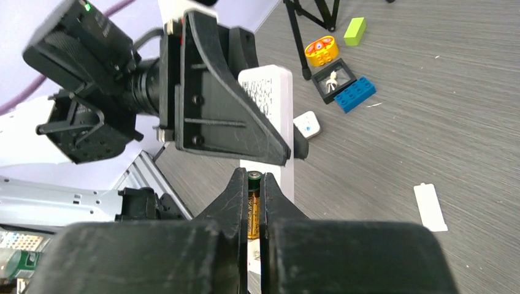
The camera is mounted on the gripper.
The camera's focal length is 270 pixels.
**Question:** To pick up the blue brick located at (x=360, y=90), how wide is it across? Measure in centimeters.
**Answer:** 3.6 cm

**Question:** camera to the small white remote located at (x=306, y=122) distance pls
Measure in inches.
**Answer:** 19.2 in

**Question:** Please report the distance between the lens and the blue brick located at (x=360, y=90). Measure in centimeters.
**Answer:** 45.8 cm

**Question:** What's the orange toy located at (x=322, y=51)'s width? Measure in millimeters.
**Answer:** 62 mm

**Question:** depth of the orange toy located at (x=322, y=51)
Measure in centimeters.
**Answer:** 53.1 cm

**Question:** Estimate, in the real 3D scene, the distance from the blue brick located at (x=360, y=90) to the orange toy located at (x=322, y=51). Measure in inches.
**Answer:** 5.0 in

